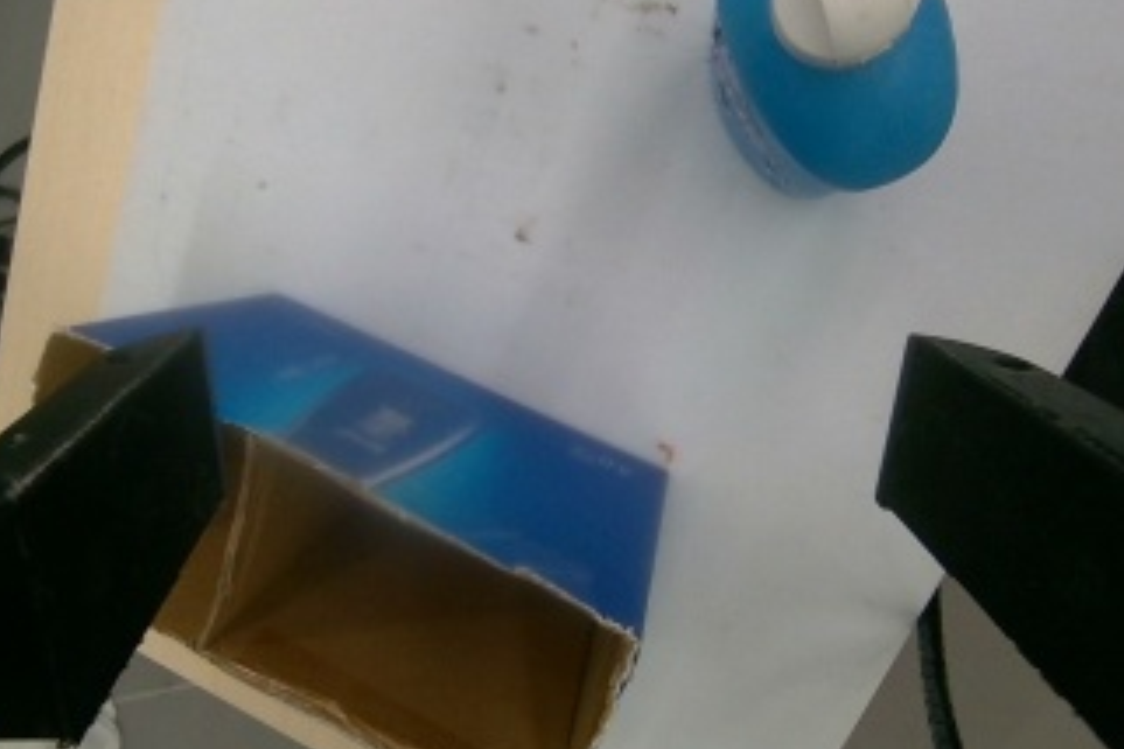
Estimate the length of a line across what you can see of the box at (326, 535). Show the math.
True size ≈ 17.8 cm
Edge pixels: (260, 683), (409, 355)
Size in the image = √((409 - 260)² + (683 - 355)²) = 360 px
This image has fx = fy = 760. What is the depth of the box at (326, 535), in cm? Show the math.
Distance = focal length · true size / size in the image = 760 · 17.8 / 360 = 37.6 cm
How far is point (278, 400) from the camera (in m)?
0.307
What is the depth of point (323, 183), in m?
0.428
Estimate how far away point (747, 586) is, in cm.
39.6
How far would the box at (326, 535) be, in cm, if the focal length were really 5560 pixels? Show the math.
Distance = focal length · true size / size in the image = 5560 · 17.8 / 360 = 274.9 cm
